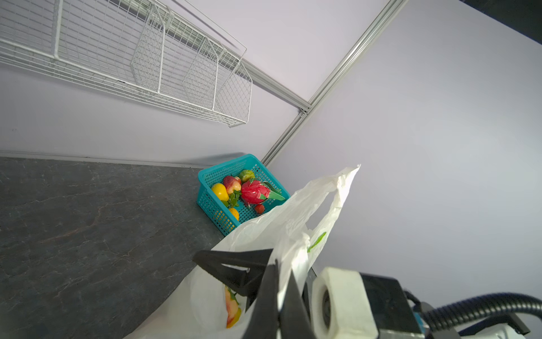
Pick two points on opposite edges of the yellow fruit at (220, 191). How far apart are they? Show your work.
Actual size ≈ 6.6 cm
Endpoints: (215, 184), (227, 200)
Size in pixels = √((227 − 215)² + (200 − 184)²) = 20 px
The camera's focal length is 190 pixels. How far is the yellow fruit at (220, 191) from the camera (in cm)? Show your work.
Depth = focal length × actual size ÷ size in pixels = 190 × 6.6 ÷ 20 = 62.7 cm
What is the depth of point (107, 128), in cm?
48.7
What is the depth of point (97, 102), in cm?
43.7
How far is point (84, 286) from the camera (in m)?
0.34
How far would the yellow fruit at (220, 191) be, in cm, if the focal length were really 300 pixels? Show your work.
Depth = focal length × actual size ÷ size in pixels = 300 × 6.6 ÷ 20 = 99.0 cm
